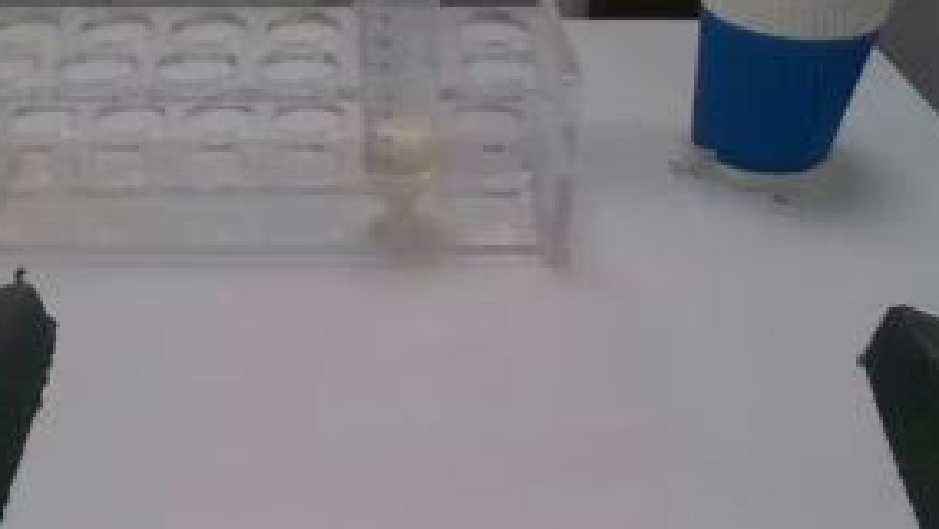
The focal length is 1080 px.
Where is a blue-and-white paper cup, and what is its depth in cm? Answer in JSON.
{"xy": [785, 31], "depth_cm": 40.8}
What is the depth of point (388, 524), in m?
0.309
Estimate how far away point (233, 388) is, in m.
0.355
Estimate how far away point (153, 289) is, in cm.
39.9
